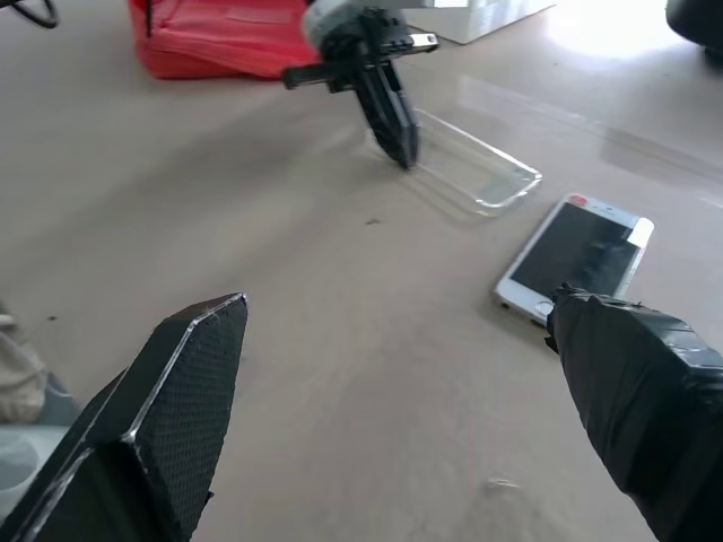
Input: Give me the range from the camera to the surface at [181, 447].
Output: Its depth is about 6.6 cm.
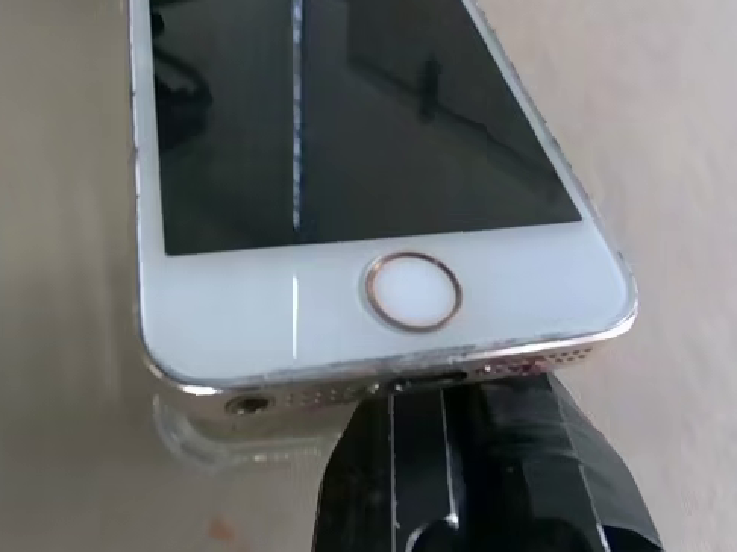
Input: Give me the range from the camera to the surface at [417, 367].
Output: Its depth is about 7.0 cm.
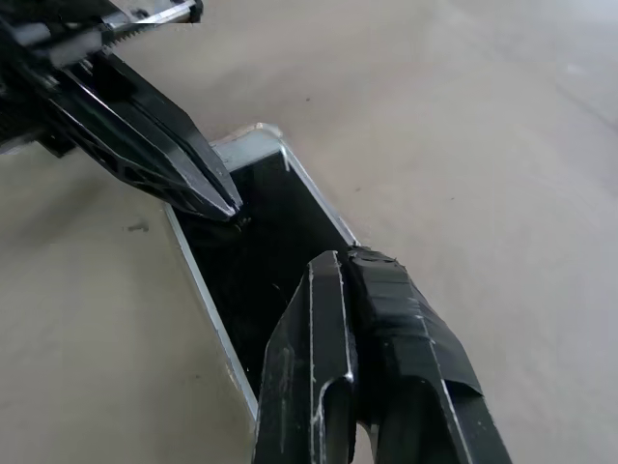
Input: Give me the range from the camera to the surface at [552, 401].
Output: Its depth is about 11.3 cm.
